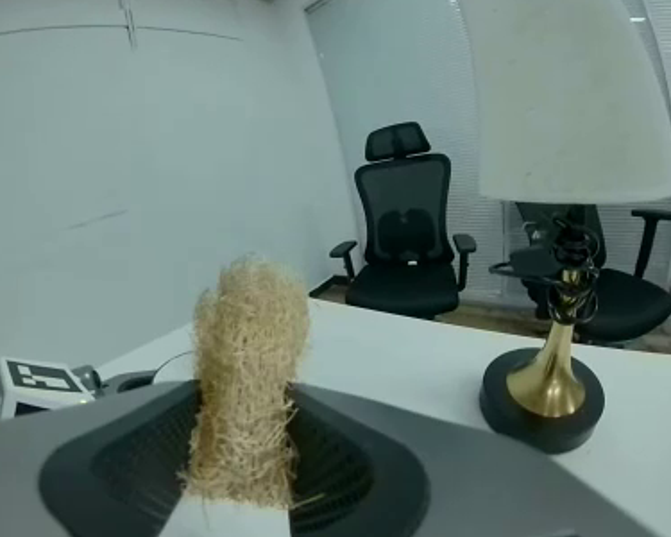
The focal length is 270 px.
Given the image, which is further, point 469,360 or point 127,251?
point 127,251

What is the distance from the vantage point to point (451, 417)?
274 mm

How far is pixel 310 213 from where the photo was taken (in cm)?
219.2

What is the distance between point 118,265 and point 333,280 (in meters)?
1.789

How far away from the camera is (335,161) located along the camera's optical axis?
213.1 centimetres

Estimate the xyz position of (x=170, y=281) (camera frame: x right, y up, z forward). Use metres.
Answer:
(-0.886, -0.084, 1.287)

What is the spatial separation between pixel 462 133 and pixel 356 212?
38.14 inches

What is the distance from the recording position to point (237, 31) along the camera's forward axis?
58.51 inches

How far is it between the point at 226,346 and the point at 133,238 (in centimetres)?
140.2

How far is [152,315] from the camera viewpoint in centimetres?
121.2

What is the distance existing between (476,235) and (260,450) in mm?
2030

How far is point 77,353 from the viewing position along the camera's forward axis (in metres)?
0.889

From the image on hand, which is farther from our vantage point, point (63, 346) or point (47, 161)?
point (63, 346)

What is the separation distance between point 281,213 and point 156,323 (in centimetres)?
115.2

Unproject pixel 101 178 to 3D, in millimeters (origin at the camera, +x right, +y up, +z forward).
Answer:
(-1096, 445, 927)

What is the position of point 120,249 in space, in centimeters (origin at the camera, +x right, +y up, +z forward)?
(-104.1, 8.6, 104.6)

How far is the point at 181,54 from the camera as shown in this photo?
1.179 metres

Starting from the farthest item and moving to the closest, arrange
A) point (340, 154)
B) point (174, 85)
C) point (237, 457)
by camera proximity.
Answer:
point (340, 154), point (174, 85), point (237, 457)

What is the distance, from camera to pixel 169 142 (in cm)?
119.8

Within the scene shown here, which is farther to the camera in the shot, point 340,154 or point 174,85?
point 340,154

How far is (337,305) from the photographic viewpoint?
0.551 meters

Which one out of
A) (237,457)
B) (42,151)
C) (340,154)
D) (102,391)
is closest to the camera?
(237,457)

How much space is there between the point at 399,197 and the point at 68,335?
1.873 metres
